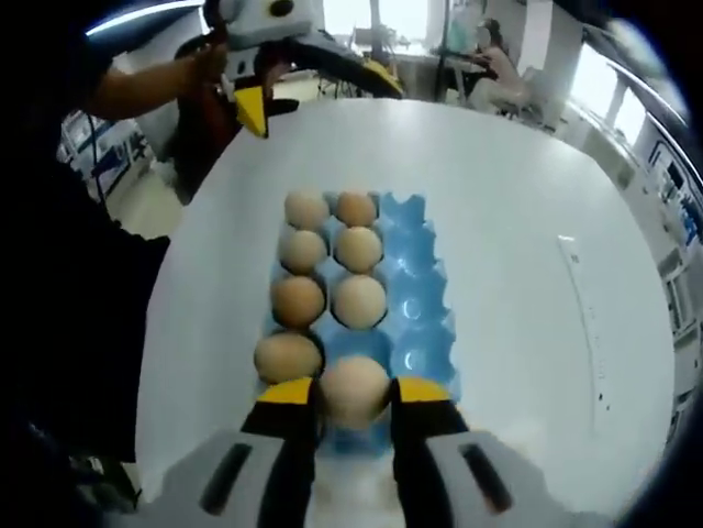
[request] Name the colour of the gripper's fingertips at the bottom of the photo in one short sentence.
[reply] The fingertips are yellow.
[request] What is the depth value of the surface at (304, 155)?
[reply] 13.0in.
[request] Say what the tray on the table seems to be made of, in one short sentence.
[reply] The tray seems to be made of moulded plastic or pulp.
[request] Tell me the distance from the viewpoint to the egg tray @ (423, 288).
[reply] 7.3in.
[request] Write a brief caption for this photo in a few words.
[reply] Gripper holding an egg above a tray
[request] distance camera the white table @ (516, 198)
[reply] 10.9in.
